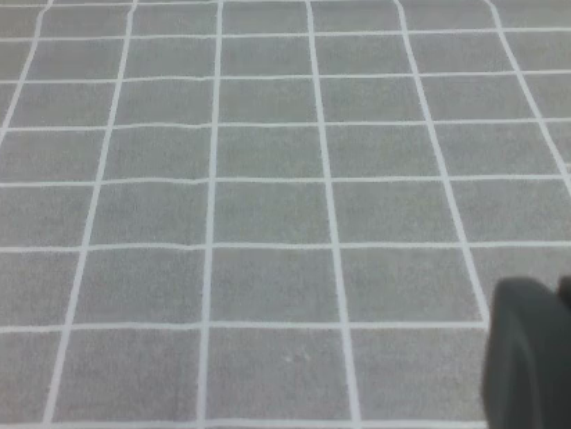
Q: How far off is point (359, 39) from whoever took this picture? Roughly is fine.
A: About 43 centimetres.
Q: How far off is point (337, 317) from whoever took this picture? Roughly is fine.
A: About 29 centimetres.
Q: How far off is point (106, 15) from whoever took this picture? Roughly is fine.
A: About 45 centimetres.
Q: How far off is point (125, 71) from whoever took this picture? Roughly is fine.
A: About 41 centimetres.
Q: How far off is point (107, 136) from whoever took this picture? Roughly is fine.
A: About 37 centimetres.
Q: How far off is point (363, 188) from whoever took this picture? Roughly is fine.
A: About 34 centimetres.
